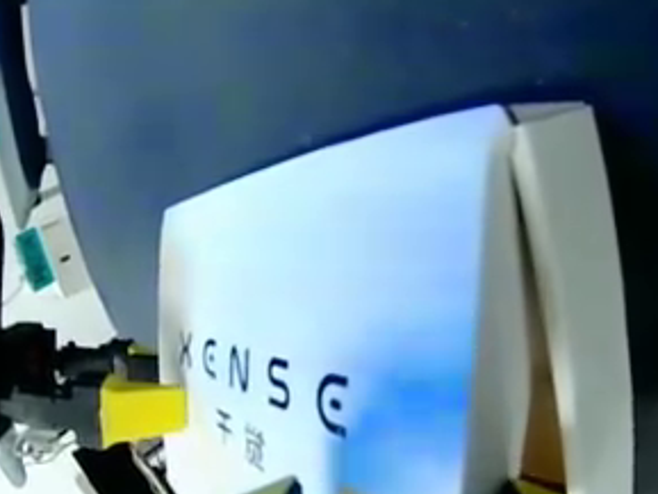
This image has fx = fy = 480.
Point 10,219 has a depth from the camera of 258.0 cm.
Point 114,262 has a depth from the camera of 52.2 cm.
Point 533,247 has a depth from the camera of 9.3 cm.
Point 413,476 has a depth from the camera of 10.0 cm.
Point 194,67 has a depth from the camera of 24.1 cm.
